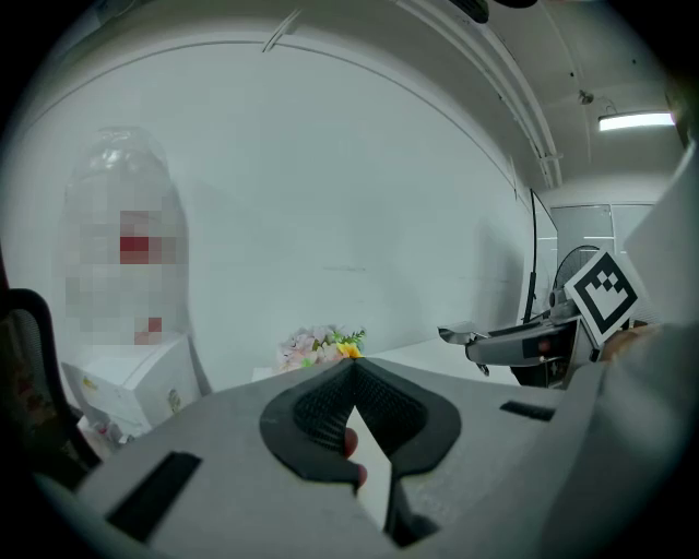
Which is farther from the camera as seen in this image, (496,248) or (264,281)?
(496,248)

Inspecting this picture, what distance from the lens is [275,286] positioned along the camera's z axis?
482 millimetres

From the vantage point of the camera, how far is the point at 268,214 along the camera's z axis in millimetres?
453

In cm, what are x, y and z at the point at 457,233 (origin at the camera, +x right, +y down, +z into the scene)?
(58.9, -25.5, 80.8)

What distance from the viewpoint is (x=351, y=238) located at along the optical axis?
22.33 inches

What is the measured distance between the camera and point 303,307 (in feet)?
1.710

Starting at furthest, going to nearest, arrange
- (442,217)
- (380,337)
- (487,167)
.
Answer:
1. (487,167)
2. (442,217)
3. (380,337)

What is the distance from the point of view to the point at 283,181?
45.8cm

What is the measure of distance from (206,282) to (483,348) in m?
0.623

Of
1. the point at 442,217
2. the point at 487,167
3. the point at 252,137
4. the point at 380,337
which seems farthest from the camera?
the point at 487,167

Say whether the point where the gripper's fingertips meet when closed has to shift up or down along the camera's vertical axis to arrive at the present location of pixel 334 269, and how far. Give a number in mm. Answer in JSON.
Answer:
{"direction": "up", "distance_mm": 87}

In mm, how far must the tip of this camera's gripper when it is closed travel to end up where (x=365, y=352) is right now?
577

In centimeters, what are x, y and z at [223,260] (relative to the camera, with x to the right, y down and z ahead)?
(-37.5, -5.5, 41.3)

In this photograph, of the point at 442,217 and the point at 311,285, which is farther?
the point at 442,217

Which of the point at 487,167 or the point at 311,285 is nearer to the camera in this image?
the point at 311,285

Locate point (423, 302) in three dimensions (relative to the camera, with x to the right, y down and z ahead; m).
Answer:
(0.340, 0.114, 0.736)

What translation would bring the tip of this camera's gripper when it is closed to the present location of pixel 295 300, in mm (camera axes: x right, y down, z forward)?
(-186, 17, 400)

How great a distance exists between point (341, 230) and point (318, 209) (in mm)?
106

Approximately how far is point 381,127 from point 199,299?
964mm

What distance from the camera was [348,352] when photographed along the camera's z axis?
12.41 inches

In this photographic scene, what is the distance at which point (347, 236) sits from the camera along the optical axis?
0.561 metres

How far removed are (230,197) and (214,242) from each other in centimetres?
14.6

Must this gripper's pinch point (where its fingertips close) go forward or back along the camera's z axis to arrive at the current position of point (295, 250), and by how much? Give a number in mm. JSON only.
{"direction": "forward", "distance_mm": 387}

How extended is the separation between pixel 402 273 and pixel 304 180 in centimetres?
51.0

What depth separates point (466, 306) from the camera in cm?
90.9

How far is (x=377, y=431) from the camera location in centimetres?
7.8

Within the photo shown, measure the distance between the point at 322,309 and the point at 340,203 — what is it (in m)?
0.369
